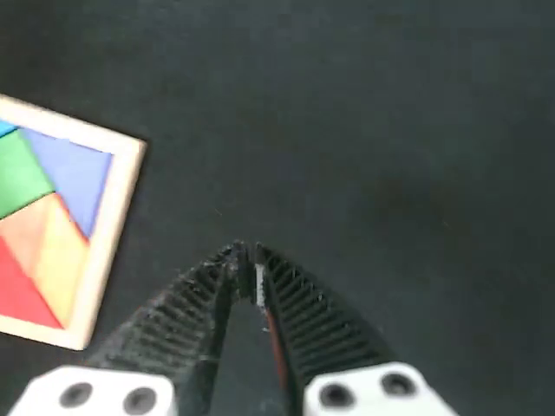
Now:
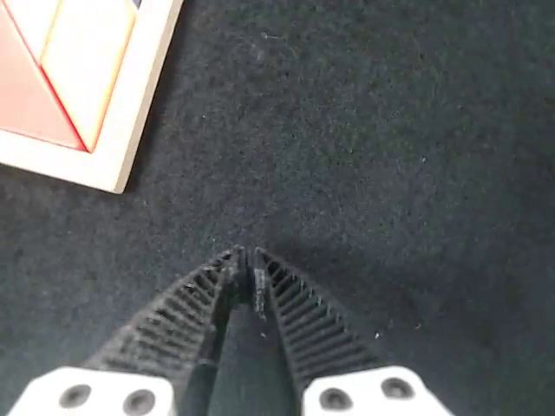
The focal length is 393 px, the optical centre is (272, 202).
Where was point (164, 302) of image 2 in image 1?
on the gripper
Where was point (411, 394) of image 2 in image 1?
on the gripper
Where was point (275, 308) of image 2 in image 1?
on the gripper
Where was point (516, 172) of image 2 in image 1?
hidden
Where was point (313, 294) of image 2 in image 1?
on the gripper
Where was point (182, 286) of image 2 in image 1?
on the gripper
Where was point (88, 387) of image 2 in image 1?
on the gripper
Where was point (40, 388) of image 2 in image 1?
on the gripper
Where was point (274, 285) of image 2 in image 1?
on the gripper
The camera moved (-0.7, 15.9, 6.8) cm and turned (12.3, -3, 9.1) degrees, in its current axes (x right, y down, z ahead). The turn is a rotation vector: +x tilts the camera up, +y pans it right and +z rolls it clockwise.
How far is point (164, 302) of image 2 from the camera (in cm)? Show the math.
In image 1: it moves with the camera, so can't triangulate
Depth by eye ≈ 10.2 cm
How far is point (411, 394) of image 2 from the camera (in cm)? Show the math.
In image 1: it moves with the camera, so can't triangulate
Depth by eye ≈ 7.6 cm
